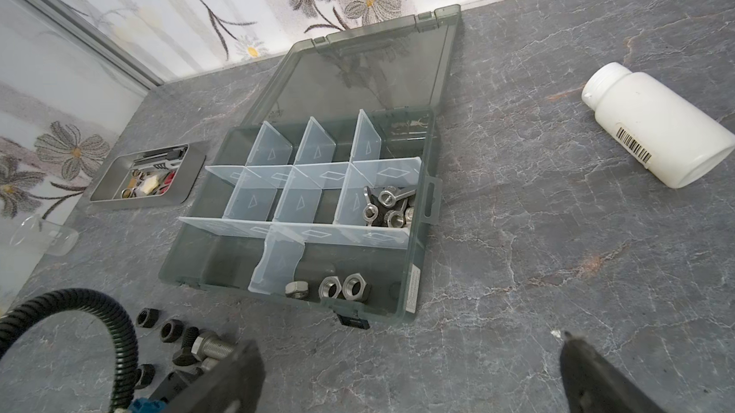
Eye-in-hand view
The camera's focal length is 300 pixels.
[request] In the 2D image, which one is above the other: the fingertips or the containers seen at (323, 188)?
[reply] The containers seen at (323, 188).
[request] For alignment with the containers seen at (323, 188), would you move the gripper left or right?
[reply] Left.
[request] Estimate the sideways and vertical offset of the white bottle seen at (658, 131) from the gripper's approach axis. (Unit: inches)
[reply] Right by 7.4 inches, then up by 0.9 inches.
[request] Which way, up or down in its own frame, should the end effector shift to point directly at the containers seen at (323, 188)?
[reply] Down.
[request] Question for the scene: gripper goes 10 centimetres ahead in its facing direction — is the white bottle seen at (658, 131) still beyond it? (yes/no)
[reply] Yes.
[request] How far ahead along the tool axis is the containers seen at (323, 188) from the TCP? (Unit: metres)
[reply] 0.266 metres.
